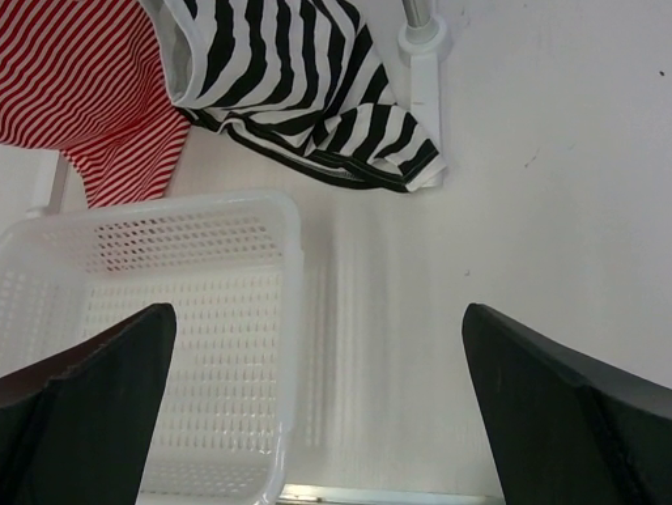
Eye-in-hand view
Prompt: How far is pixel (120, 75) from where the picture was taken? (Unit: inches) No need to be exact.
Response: Approx. 23 inches

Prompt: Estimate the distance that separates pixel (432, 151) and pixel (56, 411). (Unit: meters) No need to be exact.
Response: Approx. 0.45 meters

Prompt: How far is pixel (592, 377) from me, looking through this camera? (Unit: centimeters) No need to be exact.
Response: Approx. 9 centimeters

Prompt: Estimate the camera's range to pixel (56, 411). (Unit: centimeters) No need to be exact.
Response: Approx. 8 centimeters

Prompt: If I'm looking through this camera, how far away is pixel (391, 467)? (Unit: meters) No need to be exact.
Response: Approx. 0.44 meters

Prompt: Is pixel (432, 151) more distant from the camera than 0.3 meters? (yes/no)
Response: Yes

